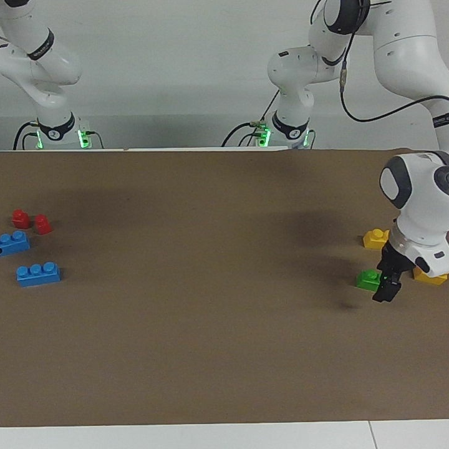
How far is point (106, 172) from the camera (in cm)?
118.6
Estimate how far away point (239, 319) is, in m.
0.92
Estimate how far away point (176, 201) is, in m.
1.12
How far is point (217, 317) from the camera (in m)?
0.92
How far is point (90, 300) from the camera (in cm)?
93.9
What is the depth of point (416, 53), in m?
0.71
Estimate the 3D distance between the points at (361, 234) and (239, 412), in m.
0.59
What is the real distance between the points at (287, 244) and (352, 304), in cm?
21.7
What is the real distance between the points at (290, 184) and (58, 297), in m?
0.74
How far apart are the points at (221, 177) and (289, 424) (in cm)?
68.9
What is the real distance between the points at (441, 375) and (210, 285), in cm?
54.6
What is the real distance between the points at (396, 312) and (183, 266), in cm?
53.3
